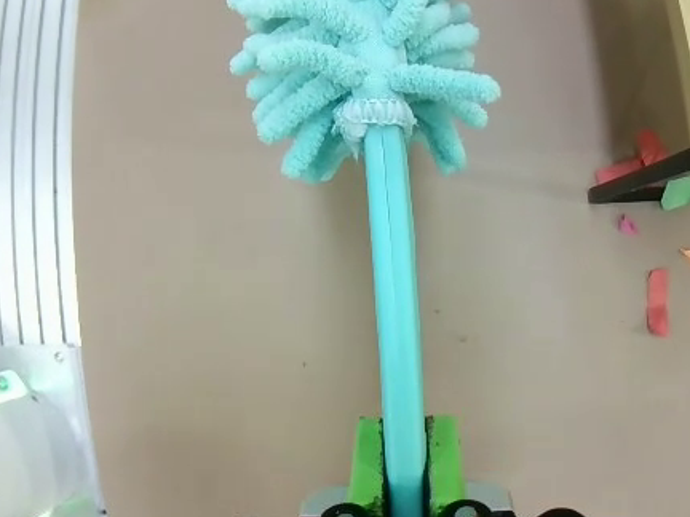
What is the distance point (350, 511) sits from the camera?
0.345 ft

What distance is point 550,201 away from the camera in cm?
38.8

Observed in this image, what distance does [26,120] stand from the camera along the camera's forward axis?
570mm

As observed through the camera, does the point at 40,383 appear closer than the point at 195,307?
No

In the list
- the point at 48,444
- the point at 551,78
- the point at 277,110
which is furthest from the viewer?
the point at 48,444

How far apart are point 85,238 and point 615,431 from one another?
437 millimetres

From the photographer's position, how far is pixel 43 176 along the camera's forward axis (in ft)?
1.868

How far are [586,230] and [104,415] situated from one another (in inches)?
15.77

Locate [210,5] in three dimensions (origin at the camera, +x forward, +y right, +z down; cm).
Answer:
(42.9, -10.8, -20.2)

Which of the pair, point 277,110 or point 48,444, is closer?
point 277,110

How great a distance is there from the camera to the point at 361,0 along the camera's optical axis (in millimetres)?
144

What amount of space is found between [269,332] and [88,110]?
24.1cm

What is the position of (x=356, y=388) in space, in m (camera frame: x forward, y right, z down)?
(0.408, 0.008, 0.093)

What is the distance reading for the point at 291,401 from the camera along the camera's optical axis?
417 mm

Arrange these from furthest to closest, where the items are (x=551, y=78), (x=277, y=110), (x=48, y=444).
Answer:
1. (x=48, y=444)
2. (x=551, y=78)
3. (x=277, y=110)

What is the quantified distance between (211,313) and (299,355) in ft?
0.242

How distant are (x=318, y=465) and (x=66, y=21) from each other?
0.526 m

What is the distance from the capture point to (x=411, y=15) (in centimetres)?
14.1

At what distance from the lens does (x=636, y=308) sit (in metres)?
0.377

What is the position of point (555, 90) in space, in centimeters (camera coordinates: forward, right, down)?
(38.7, 14.9, -12.1)

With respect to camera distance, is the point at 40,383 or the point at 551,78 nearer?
the point at 551,78

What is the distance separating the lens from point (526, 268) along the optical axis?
39.0 cm

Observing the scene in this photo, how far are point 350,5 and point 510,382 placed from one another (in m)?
0.313
